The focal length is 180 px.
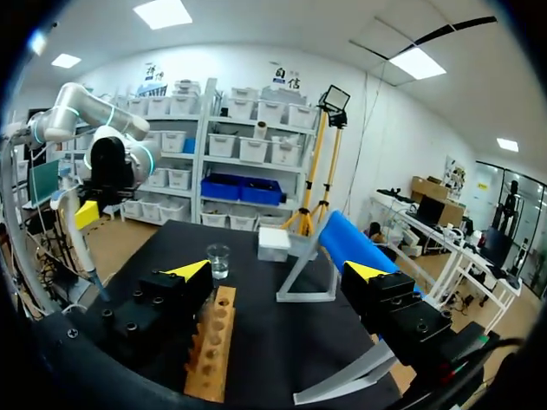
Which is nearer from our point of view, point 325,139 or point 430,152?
point 325,139

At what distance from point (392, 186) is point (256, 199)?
7.492 ft

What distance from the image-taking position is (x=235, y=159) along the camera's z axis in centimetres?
179.4

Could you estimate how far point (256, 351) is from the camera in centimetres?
28.1

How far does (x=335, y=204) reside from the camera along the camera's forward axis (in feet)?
8.43

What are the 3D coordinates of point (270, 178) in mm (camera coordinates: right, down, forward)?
(-35, -346, 2421)

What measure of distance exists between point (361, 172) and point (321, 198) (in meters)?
0.76

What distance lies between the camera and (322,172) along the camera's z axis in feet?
7.84

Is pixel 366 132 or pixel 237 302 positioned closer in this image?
pixel 237 302

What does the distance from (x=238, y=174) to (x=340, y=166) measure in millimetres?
1400

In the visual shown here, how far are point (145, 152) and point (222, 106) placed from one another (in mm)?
2074

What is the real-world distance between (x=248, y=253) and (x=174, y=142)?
161.2cm

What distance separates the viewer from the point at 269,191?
6.115 feet

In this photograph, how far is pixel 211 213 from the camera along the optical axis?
2.13 metres

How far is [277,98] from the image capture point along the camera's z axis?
81.71 inches

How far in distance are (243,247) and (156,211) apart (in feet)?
5.70

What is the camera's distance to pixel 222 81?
6.428 ft

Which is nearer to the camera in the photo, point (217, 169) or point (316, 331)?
point (316, 331)

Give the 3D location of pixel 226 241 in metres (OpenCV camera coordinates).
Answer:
(-0.182, 0.142, 0.688)

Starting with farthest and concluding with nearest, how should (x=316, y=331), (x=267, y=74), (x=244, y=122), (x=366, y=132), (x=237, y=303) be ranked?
1. (x=366, y=132)
2. (x=267, y=74)
3. (x=244, y=122)
4. (x=237, y=303)
5. (x=316, y=331)

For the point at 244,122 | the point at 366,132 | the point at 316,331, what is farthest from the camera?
the point at 366,132

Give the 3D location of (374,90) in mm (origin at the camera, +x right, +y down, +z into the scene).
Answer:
(1528, -1739, 2076)

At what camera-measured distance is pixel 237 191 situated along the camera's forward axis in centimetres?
183.6
